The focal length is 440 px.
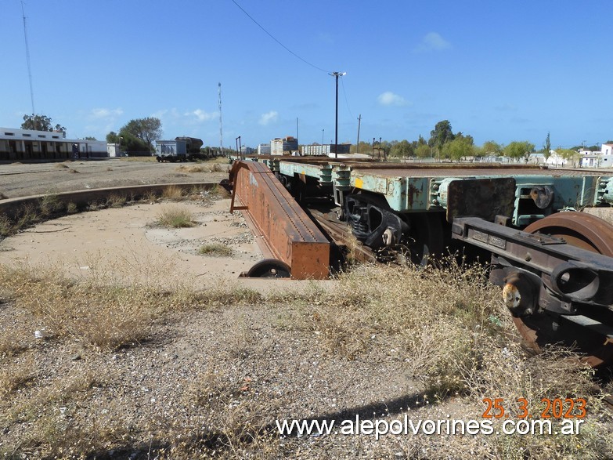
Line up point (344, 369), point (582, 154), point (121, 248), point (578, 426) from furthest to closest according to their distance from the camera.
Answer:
point (582, 154) > point (121, 248) > point (344, 369) > point (578, 426)

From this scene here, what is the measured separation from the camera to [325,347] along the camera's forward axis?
3.42 m

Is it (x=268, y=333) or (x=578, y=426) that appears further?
(x=268, y=333)

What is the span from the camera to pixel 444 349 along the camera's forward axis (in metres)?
2.99

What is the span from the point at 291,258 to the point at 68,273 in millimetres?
3210

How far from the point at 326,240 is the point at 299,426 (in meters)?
3.19

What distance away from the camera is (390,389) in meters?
2.90

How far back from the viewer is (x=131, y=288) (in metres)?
4.64

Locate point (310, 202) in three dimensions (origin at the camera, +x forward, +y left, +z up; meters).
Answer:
(11.69, -0.10, 0.73)

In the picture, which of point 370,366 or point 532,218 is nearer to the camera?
point 370,366

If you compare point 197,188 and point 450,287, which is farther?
point 197,188

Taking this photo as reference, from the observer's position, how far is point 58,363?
3268mm

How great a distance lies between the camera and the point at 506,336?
11.3 feet

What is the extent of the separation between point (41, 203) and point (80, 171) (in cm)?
2000

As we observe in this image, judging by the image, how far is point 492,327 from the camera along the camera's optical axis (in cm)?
354

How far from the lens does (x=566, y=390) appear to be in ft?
8.60

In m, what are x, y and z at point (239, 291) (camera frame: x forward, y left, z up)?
(4.71, 0.72, -0.66)

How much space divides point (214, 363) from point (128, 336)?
87 centimetres

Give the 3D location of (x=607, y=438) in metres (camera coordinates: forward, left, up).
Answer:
(2.23, -1.52, -1.05)

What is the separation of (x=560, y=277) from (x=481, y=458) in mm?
1015

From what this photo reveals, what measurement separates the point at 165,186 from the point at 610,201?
51.6 ft

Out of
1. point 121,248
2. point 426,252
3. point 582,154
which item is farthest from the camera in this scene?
point 582,154

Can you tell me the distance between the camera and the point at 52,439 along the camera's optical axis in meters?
2.28
